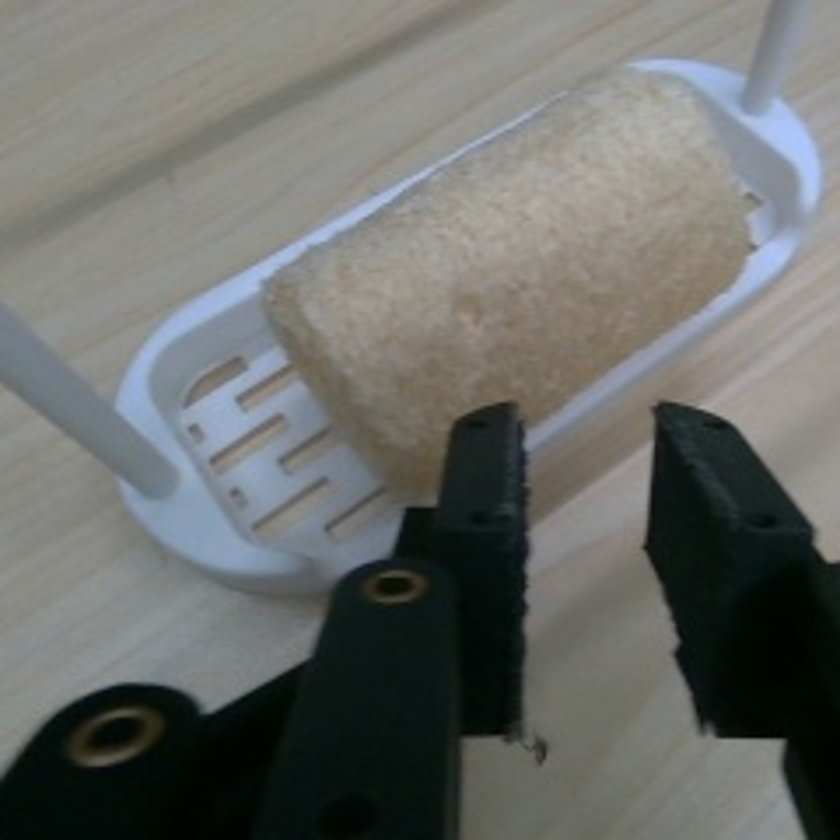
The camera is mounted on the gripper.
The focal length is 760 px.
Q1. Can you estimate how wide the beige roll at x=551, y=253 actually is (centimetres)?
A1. 4.6 centimetres

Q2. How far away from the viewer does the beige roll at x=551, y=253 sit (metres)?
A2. 0.131 metres

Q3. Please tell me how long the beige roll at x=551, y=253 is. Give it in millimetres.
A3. 84 millimetres

